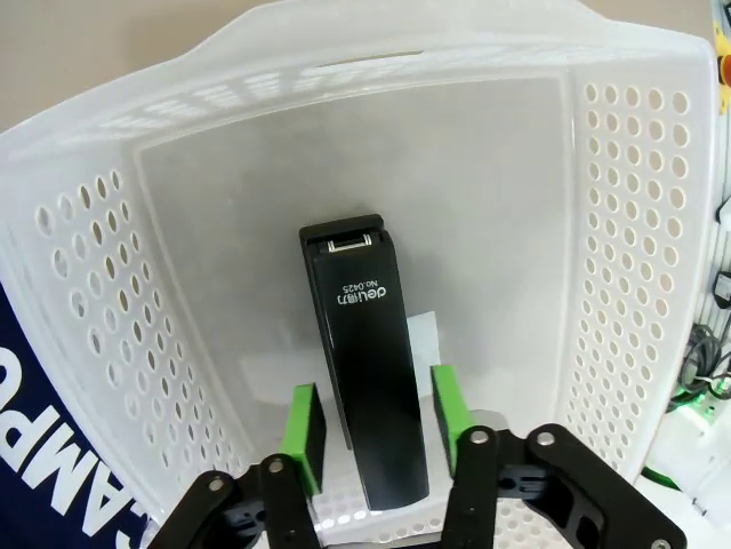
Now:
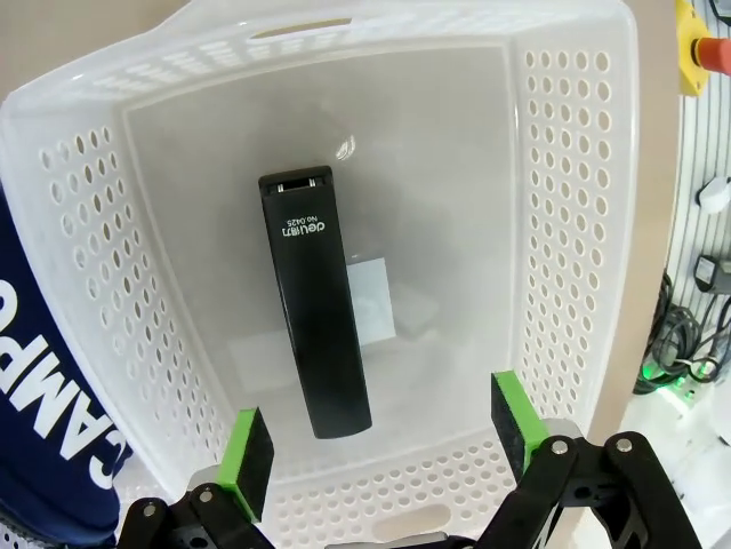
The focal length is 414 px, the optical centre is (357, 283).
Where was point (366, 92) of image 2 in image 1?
[416, 127]
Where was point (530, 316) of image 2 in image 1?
[579, 360]
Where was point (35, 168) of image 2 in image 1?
[33, 235]
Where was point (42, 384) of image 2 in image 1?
[57, 458]
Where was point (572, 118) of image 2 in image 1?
[641, 161]
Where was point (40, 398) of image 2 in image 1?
[55, 473]
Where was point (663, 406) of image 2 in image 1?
[683, 424]
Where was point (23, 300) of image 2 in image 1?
[27, 370]
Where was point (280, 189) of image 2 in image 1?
[331, 247]
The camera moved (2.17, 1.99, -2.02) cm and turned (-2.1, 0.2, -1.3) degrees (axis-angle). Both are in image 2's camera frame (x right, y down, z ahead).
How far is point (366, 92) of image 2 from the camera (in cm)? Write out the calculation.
Match in image 1: (416, 127)
Lens distortion: too large to triangulate
Depth by eye ≈ 18.0 cm
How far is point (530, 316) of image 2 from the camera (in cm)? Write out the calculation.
Match in image 1: (579, 360)
Lens distortion: too large to triangulate
Depth by eye ≈ 23.5 cm
